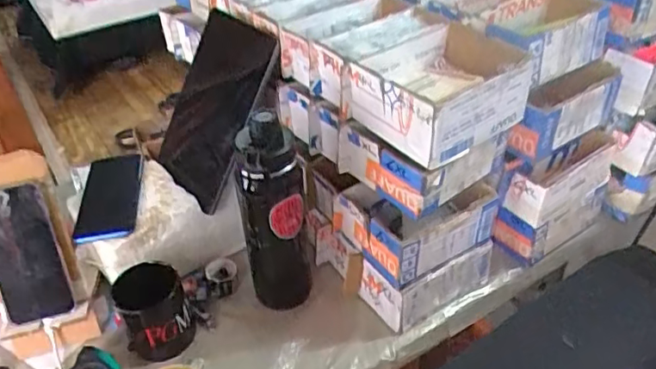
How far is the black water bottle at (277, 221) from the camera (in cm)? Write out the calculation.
Opposite edges: (267, 109), (278, 310)
Physical span ≈ 25.1 cm
Span in pixels = √((278 - 267)² + (310 - 109)²) = 201 px
Focal length ≈ 580 px
Depth = focal length × physical span / span in pixels = 580 × 25.1 / 201 = 72.4 cm
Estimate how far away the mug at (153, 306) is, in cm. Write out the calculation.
Opposite edges: (139, 263), (169, 359)
Physical span ≈ 12.3 cm
Span in pixels = √((169 - 139)² + (359 - 263)²) = 101 px
Depth = focal length × physical span / span in pixels = 580 × 12.3 / 101 = 70.6 cm
